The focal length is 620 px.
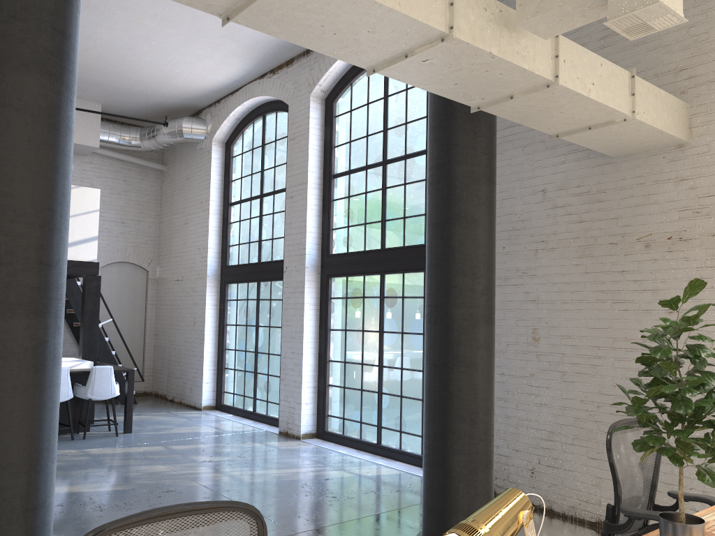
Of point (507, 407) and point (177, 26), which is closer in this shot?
point (507, 407)

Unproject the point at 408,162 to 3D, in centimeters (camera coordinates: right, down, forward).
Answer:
(61, -138, 746)

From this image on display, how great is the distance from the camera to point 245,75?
975cm

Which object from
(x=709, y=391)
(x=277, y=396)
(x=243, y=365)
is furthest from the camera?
(x=243, y=365)

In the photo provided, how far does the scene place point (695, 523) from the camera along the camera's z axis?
2425mm

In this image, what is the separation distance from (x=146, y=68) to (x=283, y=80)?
2211 mm

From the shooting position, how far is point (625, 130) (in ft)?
14.3

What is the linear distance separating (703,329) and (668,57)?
2.10 m

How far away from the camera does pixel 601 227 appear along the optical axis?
513cm

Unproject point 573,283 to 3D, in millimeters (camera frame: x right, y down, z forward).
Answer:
(1848, 47, 5295)

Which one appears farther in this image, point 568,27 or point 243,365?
point 243,365

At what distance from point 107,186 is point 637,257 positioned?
10185 mm

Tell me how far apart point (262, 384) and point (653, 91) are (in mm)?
7182

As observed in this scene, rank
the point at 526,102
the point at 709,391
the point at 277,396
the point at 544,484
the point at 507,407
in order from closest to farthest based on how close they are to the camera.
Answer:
the point at 709,391, the point at 526,102, the point at 544,484, the point at 507,407, the point at 277,396

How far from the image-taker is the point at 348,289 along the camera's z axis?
821 centimetres

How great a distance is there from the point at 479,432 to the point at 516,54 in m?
2.57

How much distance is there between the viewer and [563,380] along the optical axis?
5.32 metres

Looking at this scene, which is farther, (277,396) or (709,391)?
(277,396)

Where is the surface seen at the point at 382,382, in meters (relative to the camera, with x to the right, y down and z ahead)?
(0.30, 1.29, 7.57)

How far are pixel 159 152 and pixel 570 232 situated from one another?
9.69 m

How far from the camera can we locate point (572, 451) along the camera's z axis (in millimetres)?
5209

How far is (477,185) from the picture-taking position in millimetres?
4547

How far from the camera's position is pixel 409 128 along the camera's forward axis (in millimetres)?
7478
